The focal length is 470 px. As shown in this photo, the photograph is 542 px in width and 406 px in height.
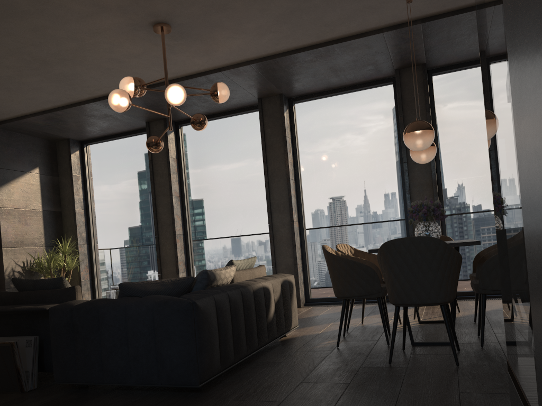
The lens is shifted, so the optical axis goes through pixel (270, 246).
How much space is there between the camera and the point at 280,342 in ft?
13.7

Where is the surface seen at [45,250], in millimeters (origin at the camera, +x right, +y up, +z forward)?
(-3683, -74, 7626)

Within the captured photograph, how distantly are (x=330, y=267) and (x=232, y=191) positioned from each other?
3.68 m

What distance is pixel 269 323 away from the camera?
3778 millimetres

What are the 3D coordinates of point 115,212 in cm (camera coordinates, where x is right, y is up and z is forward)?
(-265, 56, 795)

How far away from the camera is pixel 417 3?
14.6 ft

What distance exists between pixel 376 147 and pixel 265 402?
467 cm

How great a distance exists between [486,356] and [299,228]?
3903mm

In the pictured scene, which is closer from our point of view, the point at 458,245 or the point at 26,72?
the point at 458,245

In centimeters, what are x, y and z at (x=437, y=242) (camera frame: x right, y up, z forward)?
(104, 2, 291)

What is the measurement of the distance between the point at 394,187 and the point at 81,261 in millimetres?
5231

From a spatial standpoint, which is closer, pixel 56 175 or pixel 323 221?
pixel 323 221

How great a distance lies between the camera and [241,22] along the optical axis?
14.9ft

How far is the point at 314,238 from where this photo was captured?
22.1 ft

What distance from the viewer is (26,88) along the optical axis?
571 cm

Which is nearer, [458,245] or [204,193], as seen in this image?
[458,245]

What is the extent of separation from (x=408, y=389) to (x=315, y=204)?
172 inches

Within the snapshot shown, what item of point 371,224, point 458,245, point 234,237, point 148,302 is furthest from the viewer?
point 234,237

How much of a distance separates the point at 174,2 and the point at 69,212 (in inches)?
193

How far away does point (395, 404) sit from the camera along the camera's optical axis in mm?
2352

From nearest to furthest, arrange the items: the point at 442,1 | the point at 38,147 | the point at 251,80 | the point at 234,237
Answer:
the point at 442,1, the point at 251,80, the point at 234,237, the point at 38,147

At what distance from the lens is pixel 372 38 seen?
5.02 metres

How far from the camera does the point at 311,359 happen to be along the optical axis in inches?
135
